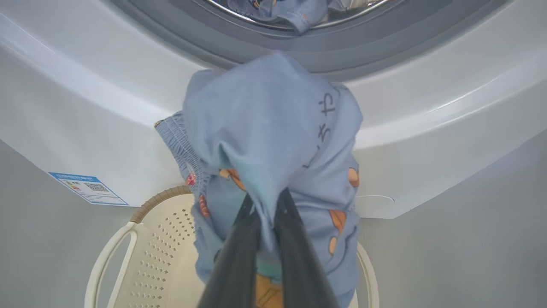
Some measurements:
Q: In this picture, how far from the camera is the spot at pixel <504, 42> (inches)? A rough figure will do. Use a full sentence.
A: Along the camera's viewing axis, the spot at pixel <504, 42> is 6 in out.
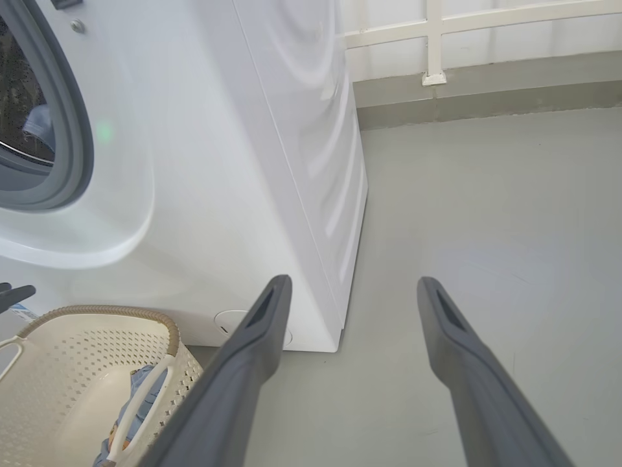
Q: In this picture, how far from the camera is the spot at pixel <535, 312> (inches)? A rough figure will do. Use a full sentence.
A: Along the camera's viewing axis, the spot at pixel <535, 312> is 17 in out.
